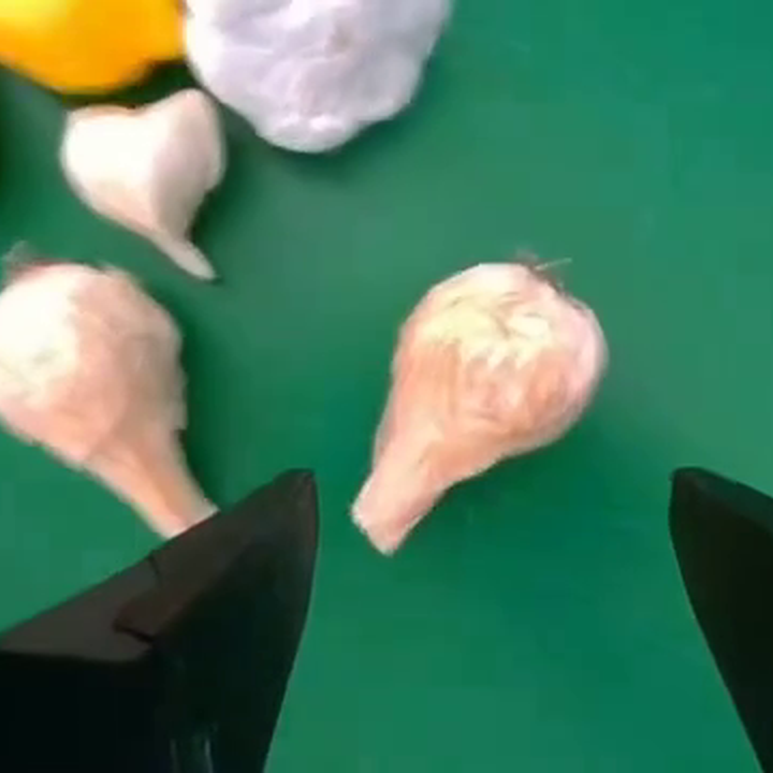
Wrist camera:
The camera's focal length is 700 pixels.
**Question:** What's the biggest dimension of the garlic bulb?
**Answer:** approximately 2.1 inches

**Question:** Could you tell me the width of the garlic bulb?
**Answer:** approximately 1.4 inches

